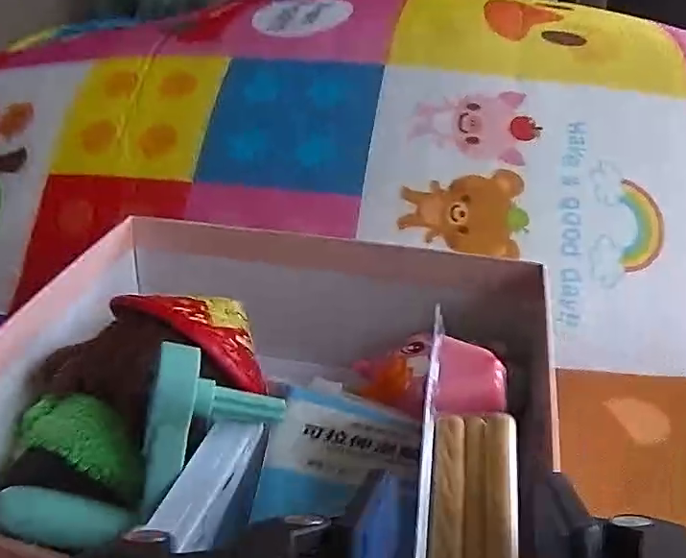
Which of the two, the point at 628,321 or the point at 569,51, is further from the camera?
the point at 569,51

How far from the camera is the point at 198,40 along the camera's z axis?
45.8 centimetres

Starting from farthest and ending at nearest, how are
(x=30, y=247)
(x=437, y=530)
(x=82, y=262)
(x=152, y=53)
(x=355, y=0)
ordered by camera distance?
(x=355, y=0), (x=152, y=53), (x=30, y=247), (x=82, y=262), (x=437, y=530)

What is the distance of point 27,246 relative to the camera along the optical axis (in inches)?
15.66

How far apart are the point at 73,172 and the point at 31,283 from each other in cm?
7.2

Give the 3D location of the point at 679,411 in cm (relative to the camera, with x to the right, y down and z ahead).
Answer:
(15.5, 6.1, 30.1)

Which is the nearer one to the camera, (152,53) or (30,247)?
(30,247)

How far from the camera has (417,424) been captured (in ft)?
0.768

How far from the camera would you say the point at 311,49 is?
1.448 ft

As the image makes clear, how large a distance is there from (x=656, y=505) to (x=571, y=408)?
0.068 metres

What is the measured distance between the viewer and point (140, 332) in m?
0.243

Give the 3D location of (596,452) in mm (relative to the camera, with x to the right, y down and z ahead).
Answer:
(105, 73, 280)

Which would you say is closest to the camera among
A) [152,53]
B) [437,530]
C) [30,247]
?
[437,530]

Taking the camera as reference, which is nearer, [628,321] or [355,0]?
[628,321]

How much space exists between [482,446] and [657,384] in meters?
0.191

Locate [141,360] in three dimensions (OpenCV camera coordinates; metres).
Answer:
(-0.068, 0.026, 0.234)

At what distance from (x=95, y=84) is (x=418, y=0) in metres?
0.236

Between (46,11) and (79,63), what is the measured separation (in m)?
0.732

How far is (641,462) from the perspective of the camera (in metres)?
0.273

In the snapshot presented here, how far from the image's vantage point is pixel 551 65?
0.423m

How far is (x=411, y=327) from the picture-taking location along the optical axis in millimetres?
306

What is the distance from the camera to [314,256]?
309mm

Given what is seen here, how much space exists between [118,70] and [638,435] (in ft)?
1.249
